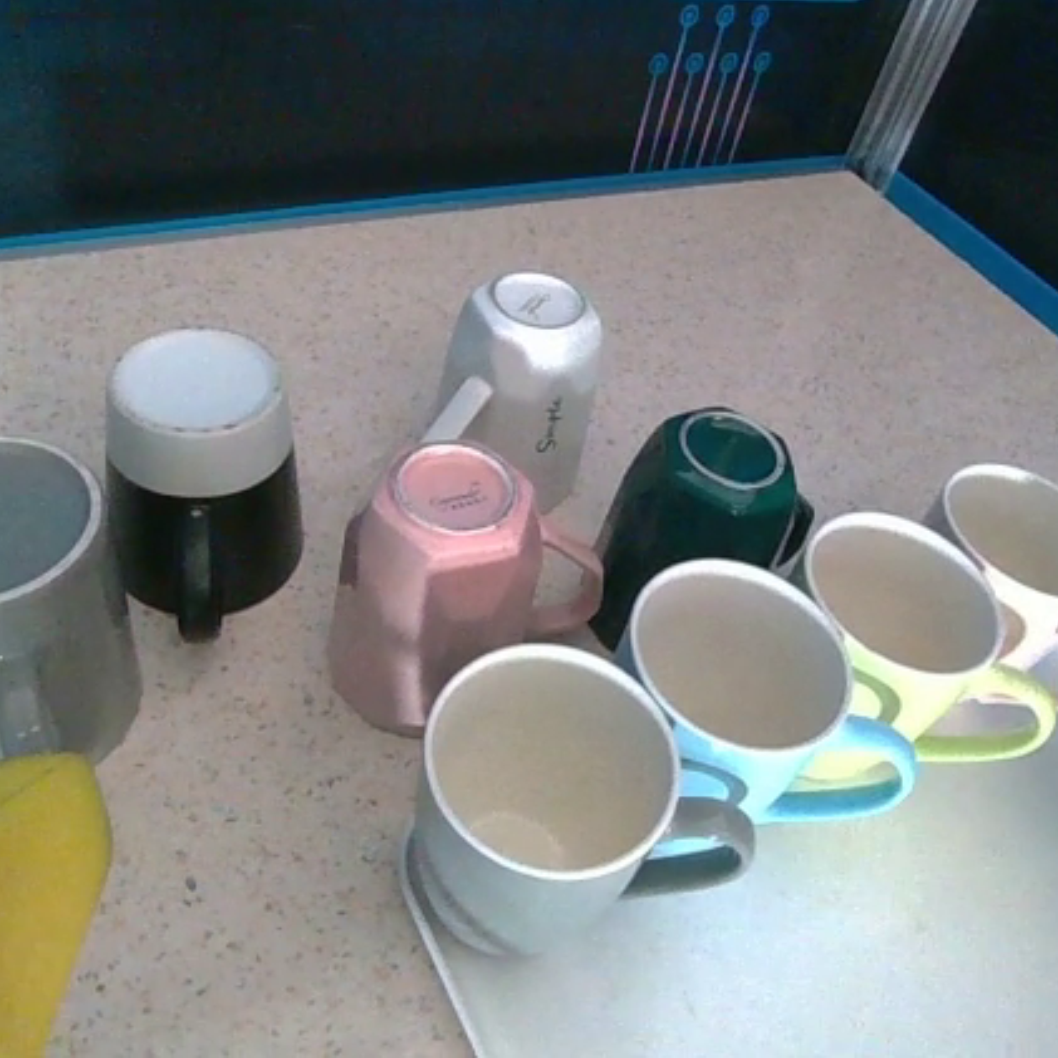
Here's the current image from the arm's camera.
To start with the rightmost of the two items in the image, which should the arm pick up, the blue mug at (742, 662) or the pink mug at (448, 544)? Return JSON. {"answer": "the blue mug"}
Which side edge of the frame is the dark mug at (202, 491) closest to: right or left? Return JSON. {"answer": "left"}
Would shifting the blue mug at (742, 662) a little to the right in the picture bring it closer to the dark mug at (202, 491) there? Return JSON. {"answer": "no"}
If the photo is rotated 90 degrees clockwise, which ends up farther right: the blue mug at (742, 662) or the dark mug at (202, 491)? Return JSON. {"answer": "the dark mug"}
